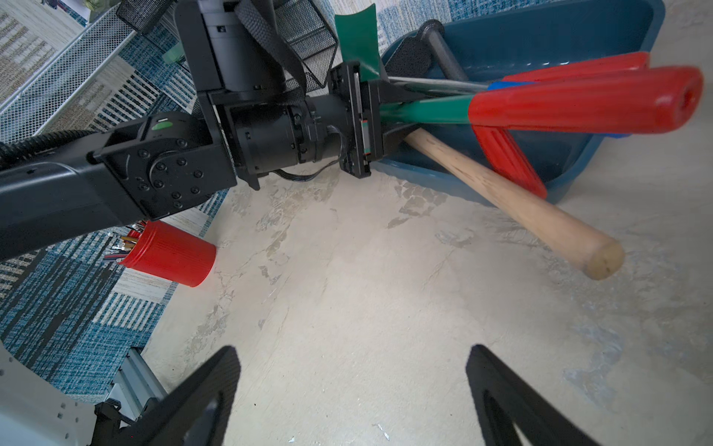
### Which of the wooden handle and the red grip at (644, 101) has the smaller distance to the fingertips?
The wooden handle

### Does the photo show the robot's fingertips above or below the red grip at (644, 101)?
Below

